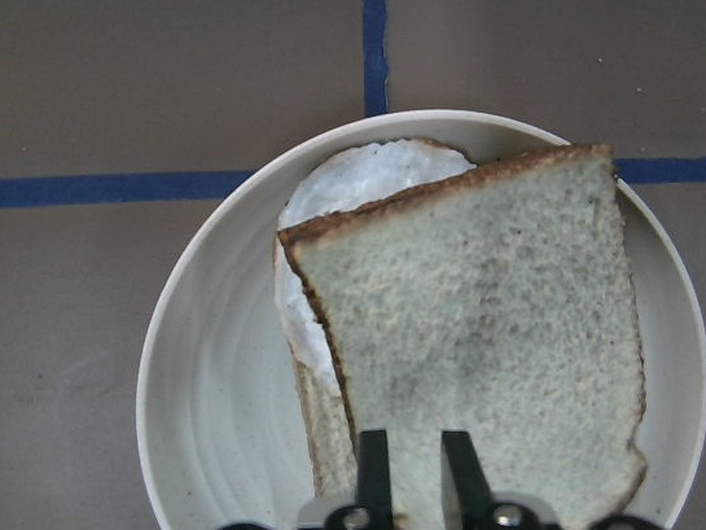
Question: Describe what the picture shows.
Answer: Two dark gripper fingers are over a sandwich of sliced bread with a pale, whitish filling, on a round white plate set on a brown surface marked with blue tape.

Question: The point at (239, 23) closer than 40 centimetres to the lens? (Y/N)
Answer: Y

Question: At what distance from the camera does the plate at (213, 380) appear, in centimetres? Just the number.
Answer: 21.3

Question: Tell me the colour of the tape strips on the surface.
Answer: The tape strips are blue.

Question: Estimate the distance from the camera to the point at (69, 192). Measure in centimetres. Just the number.
Answer: 21.2

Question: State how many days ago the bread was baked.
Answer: I can't tell from the photo how many days ago the bread was baked.

Question: Depth reading at the bread at (485, 328), in centimetres? Just the number.
Answer: 18.3

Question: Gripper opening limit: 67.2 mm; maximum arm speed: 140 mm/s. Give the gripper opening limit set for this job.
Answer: The gripper opening limit is 67.2 mm.

